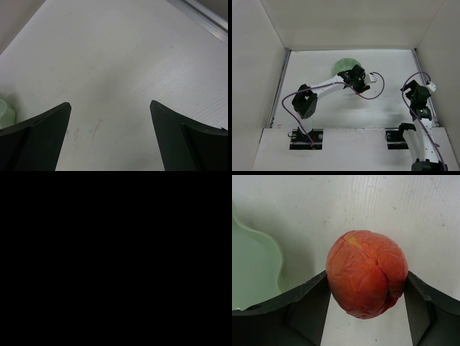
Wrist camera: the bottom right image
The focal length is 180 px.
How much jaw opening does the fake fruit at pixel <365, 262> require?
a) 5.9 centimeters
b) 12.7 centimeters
a
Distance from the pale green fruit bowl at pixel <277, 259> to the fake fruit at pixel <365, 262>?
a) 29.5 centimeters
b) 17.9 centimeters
b
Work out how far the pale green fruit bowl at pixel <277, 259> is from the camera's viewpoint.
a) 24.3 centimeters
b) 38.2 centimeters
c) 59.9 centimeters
a
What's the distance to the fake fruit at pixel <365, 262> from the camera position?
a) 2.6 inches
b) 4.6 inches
b
